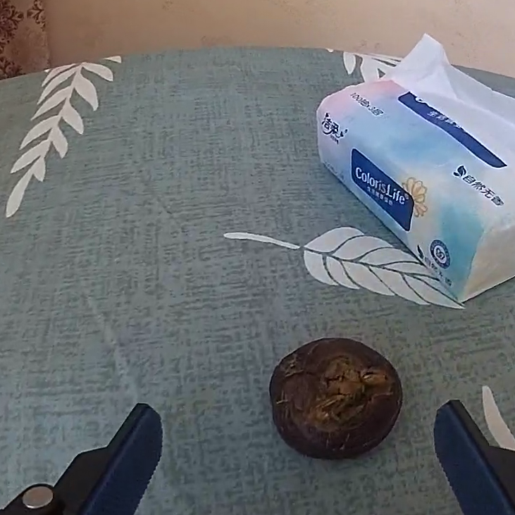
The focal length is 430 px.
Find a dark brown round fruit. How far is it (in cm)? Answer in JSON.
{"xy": [334, 397], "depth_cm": 12.8}
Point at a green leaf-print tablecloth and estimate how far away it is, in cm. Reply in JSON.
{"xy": [20, 320], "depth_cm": 15.8}
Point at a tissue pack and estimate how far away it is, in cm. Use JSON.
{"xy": [444, 200], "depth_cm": 16.8}
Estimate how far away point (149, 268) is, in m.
0.184
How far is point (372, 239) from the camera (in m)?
0.210
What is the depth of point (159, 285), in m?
0.178
